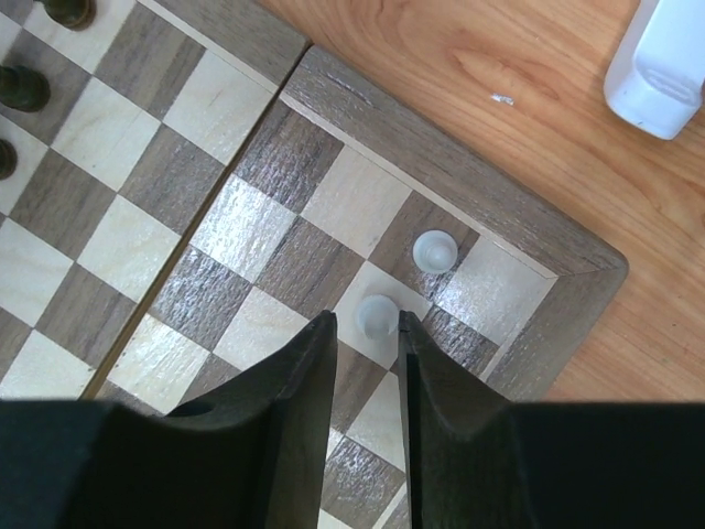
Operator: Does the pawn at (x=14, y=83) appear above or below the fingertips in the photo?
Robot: above
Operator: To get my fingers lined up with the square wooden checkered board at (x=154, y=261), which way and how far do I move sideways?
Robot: 0.079 m left
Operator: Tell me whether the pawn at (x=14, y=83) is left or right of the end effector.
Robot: left
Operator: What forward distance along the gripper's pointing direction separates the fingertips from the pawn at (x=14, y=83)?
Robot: 0.065 m
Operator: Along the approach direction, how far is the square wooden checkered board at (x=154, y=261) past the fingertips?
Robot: 0.030 m
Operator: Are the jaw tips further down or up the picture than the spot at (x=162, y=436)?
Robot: up
